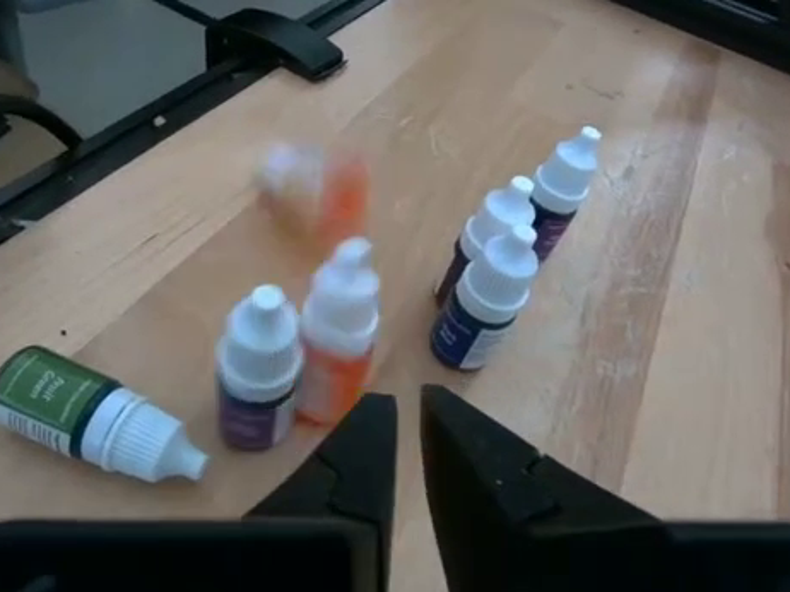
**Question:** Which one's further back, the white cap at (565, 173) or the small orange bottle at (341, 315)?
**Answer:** That would be the white cap.

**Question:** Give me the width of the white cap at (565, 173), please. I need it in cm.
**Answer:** I'd put it at 1.4 centimetres.

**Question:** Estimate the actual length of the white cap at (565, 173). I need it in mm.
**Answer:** Around 25 millimetres, longest side.

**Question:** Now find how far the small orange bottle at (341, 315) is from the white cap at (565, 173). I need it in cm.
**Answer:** About 9.7 centimetres, straight-line.

